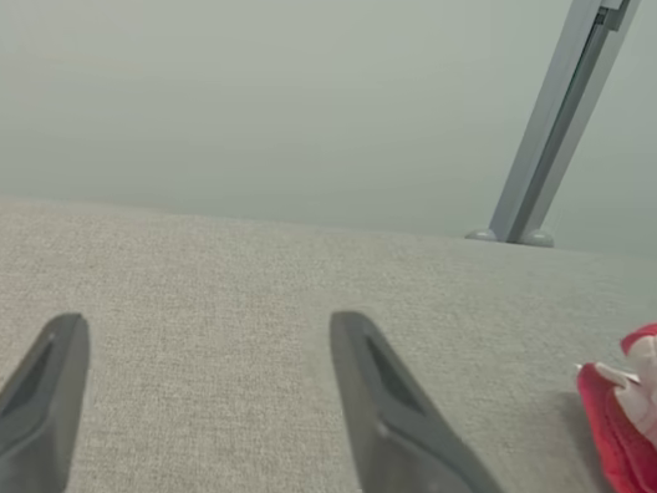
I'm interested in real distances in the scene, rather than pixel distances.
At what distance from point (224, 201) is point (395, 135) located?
0.199 metres

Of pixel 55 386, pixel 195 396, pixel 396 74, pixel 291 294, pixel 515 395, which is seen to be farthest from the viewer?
pixel 396 74

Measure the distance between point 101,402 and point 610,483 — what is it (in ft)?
0.645

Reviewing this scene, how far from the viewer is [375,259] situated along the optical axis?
382 millimetres

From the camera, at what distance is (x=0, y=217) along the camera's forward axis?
0.358 meters

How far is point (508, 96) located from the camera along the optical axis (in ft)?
2.247

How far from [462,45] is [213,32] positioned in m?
0.249

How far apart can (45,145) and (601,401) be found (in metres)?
0.587

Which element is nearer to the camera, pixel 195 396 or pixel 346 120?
pixel 195 396

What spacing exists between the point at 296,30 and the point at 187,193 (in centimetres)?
20.9

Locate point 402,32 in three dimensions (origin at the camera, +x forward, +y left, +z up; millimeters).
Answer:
(637, -71, 211)

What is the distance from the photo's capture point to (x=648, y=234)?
80.1cm

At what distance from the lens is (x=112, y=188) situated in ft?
2.191

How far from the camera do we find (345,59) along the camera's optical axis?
0.640 meters

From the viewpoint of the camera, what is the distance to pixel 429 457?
78mm

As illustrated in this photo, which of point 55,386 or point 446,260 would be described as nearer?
point 55,386

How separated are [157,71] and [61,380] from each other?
58.5 cm

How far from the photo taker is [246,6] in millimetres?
602

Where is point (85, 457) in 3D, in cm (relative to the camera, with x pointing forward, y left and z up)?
(20.1, 8.5, -7.4)

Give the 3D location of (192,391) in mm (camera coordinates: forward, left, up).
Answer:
(241, 55, -59)

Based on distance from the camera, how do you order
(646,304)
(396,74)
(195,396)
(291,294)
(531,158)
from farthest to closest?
(531,158) > (396,74) > (646,304) > (291,294) > (195,396)

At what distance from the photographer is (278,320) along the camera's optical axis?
11.69 inches

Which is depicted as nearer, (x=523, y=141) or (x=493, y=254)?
(x=493, y=254)
